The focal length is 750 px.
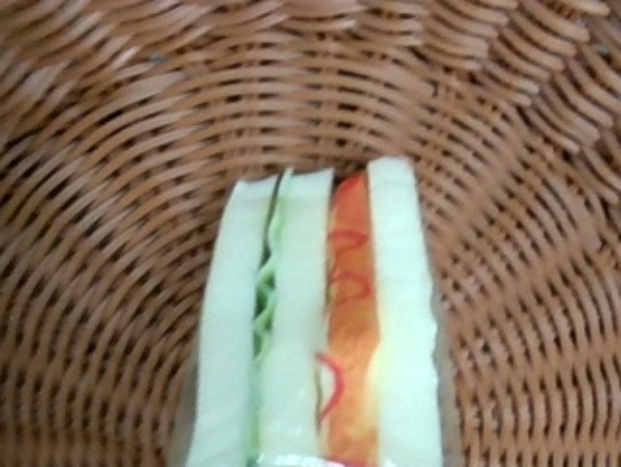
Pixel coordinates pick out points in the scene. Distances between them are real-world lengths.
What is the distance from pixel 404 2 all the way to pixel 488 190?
0.05 metres

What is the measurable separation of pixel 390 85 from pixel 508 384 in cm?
9.0

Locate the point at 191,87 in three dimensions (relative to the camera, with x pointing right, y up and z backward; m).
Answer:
(-0.032, 0.039, -0.204)

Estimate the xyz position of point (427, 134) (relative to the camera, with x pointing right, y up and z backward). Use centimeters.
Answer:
(3.2, 2.7, -20.8)

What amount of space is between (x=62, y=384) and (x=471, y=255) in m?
0.12

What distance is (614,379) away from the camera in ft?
0.70

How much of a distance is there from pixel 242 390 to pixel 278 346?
0.040 ft

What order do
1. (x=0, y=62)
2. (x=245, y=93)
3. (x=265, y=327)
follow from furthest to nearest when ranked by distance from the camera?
(x=245, y=93)
(x=0, y=62)
(x=265, y=327)

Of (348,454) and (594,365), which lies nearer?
(348,454)

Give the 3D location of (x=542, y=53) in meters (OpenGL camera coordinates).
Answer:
(0.058, 0.045, -0.193)

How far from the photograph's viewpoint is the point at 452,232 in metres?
0.21

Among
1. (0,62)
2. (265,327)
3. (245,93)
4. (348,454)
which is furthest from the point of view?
(245,93)

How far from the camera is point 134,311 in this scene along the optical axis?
0.675ft

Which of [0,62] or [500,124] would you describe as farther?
[500,124]

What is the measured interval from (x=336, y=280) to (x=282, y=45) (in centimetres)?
7.7

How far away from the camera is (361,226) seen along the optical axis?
17.2 centimetres

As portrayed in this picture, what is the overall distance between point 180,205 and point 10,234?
4.8 cm

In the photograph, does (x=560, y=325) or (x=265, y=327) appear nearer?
(x=265, y=327)

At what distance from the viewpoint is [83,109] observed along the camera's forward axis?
0.20 m

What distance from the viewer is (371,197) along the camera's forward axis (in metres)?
0.18

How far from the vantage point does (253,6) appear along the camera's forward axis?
19.8cm

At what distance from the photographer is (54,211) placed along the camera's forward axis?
0.20m

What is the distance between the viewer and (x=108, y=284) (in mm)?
206
